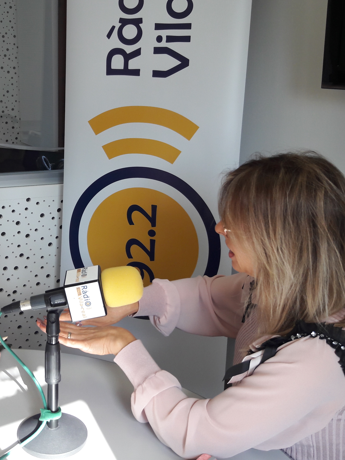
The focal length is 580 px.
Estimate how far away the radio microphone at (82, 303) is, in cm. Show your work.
Edges: (97, 264), (26, 451)
Actual size across the view ≈ 36.1 cm
Size in pixels = √((97 − 26)² + (451 − 264)²) = 200 px
Distance from the camera = focal length × actual size ÷ size in pixels = 580 × 36.1 ÷ 200 = 104.7 cm
